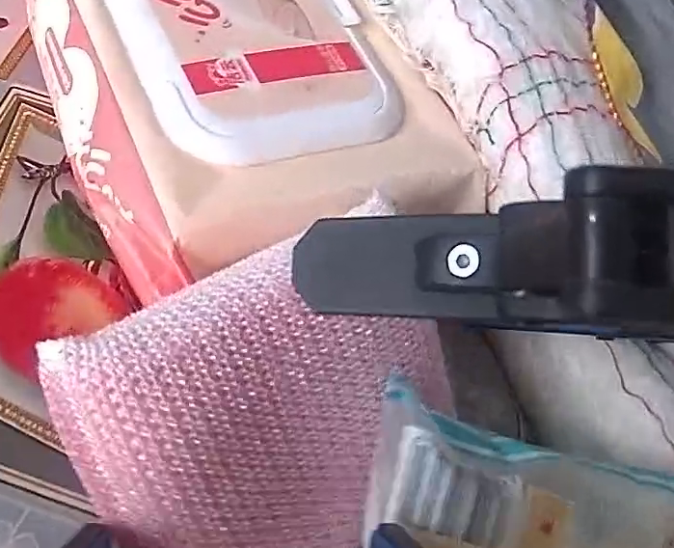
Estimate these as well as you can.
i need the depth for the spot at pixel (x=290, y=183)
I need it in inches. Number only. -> 7.5
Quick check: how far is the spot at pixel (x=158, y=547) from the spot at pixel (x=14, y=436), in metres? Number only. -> 0.057
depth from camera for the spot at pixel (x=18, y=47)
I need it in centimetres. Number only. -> 23.4
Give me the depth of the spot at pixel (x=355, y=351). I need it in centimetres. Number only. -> 16.1
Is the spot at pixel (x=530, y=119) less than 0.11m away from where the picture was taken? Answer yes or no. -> no
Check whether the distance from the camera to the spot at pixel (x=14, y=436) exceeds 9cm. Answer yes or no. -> yes
